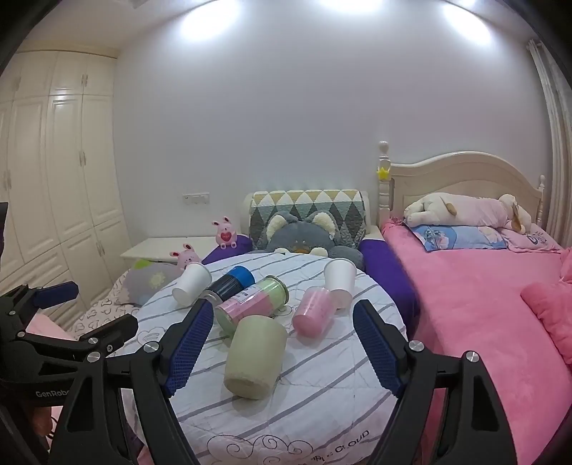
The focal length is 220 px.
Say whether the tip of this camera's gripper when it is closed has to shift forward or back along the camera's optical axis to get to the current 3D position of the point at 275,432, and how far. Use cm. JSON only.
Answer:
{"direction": "forward", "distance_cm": 5.9}

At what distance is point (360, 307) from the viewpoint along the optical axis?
0.106 m

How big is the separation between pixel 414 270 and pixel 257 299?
68.9 cm

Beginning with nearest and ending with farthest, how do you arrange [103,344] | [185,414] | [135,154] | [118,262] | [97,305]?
[103,344] < [185,414] < [97,305] < [135,154] < [118,262]

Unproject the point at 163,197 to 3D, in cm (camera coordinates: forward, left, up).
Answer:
(156.3, 94.5, 38.5)

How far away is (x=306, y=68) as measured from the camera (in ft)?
3.338

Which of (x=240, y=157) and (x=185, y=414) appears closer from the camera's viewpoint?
(x=185, y=414)

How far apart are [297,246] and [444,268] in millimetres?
692

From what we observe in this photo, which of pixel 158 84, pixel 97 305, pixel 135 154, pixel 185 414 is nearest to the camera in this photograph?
pixel 185 414

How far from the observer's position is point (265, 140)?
1253 millimetres

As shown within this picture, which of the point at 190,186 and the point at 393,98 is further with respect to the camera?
the point at 190,186

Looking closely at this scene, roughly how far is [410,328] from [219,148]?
144.7cm

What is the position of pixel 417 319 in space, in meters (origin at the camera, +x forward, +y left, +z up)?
(0.613, -0.457, -0.250)

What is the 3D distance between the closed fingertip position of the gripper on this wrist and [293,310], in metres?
0.299

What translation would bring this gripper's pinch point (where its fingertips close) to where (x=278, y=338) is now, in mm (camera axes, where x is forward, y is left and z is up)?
(152, 6, -89)

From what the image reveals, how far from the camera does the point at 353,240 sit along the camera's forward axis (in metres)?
1.135

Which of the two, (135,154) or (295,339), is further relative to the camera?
(135,154)

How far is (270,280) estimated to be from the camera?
16.24 inches

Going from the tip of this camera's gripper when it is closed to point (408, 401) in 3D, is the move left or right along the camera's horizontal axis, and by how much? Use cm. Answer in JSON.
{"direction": "right", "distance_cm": 3.9}

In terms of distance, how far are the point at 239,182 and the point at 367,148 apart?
2.749 ft

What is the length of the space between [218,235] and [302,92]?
97.7cm

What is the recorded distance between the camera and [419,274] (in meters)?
0.730

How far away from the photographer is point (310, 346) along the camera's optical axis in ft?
1.056

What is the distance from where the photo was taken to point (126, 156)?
1487 mm

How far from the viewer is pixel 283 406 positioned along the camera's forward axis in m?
0.223

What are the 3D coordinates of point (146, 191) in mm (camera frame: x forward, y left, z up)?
(1579, 1151, 455)

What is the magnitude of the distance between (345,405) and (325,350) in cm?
10.3
